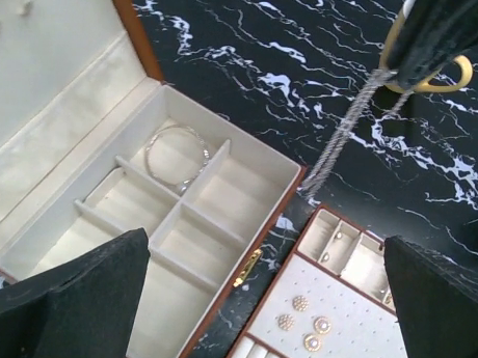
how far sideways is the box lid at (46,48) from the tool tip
0.173 m left

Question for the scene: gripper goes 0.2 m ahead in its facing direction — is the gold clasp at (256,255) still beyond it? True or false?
false

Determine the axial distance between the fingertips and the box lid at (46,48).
0.201 m

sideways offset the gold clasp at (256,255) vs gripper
0.014 m left

